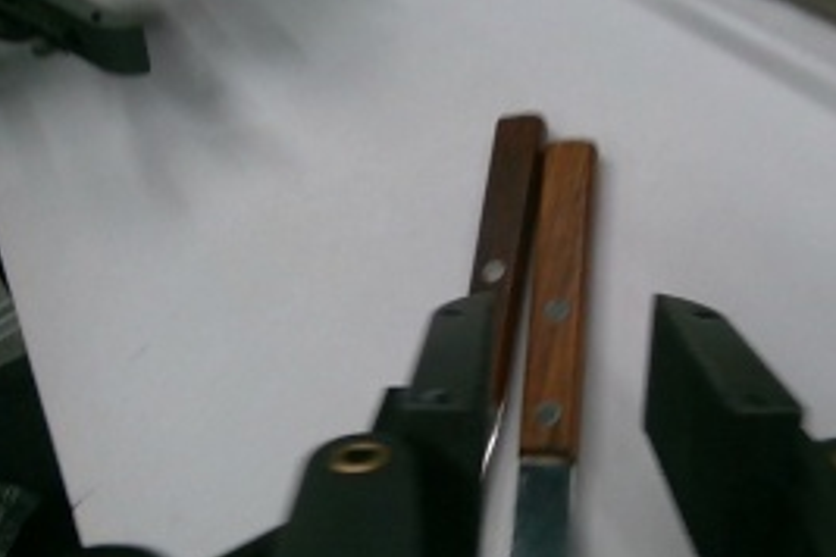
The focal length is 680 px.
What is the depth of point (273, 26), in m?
0.292
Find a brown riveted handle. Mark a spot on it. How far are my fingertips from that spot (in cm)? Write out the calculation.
Where the fingertips would meet: at (557, 337), depth: about 11.2 cm
Brown riveted handle: at (555, 323), depth: about 16.5 cm
Ahead = object depth - fingertip depth = 16.5 - 11.2 = 5.3 cm
Right of the fingertips: about 0.4 cm
Down from the fingertips: about 0.0 cm
Total distance = sqrt(ahead^2 + right^2 + down^2) = sqrt(5.3^2 + 0.4^2 + 0.0^2) = 5.3 cm
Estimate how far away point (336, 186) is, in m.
0.225
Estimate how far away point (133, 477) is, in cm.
17.9
